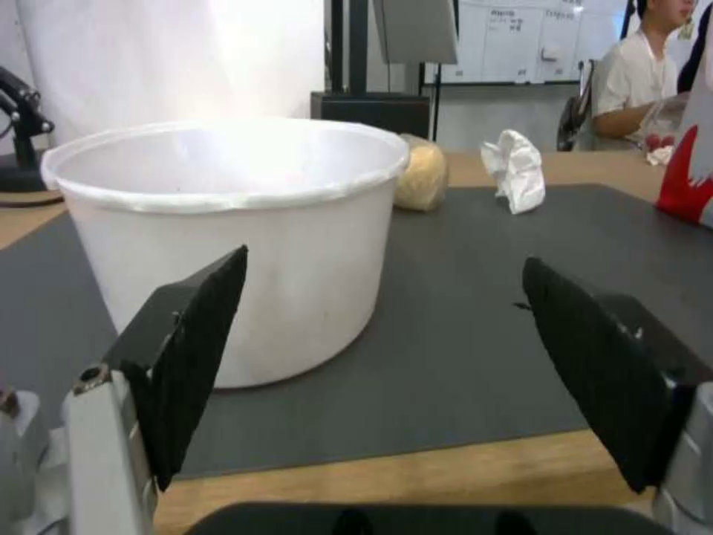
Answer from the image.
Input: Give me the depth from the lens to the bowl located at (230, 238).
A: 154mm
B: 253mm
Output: A
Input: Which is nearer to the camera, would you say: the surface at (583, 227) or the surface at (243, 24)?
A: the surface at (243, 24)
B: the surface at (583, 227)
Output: B
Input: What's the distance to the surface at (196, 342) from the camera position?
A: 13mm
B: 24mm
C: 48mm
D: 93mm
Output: D
